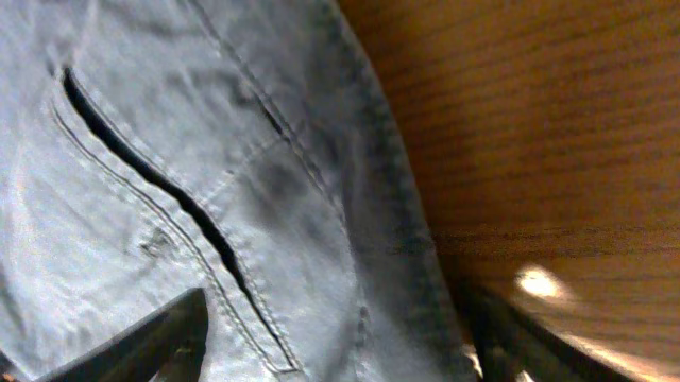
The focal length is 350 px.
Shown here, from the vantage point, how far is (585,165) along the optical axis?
0.247ft

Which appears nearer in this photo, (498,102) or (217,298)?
(498,102)

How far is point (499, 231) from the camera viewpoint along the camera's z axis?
0.09 metres

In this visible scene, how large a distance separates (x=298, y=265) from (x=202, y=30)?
0.259 ft

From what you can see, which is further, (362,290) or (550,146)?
(362,290)

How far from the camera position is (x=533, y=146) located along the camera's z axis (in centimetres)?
7.9

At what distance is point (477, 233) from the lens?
92 millimetres

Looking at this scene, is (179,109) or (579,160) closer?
(579,160)

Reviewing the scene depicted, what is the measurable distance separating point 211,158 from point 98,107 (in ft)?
0.20

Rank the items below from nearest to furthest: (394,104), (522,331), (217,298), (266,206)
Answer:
(522,331) → (394,104) → (266,206) → (217,298)

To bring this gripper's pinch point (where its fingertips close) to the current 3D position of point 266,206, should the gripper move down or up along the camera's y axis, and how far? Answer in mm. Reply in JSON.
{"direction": "up", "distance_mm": 29}

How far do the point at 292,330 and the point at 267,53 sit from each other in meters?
0.10

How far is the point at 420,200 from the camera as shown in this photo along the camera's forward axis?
0.306 feet

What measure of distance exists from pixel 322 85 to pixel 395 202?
3.7 centimetres

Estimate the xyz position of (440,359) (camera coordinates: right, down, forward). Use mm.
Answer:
(30, 49, 99)

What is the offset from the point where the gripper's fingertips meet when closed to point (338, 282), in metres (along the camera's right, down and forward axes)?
(0.001, -0.005, 0.015)

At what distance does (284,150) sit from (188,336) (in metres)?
0.06

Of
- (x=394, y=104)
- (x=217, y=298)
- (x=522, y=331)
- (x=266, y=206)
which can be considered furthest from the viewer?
(x=217, y=298)

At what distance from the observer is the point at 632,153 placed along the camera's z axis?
0.07 meters

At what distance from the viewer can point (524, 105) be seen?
7.7 centimetres

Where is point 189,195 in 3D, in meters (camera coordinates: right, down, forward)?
(-0.056, 0.002, 0.130)

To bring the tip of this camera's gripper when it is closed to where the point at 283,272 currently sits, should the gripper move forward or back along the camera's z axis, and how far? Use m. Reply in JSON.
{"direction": "forward", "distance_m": 0.026}

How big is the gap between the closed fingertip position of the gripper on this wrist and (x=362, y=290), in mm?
13

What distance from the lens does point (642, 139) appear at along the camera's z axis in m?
0.07

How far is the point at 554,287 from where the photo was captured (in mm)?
87

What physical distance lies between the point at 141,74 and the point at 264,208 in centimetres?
6.4

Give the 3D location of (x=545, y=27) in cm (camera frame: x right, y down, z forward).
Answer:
(4.3, -3.4, 7.0)
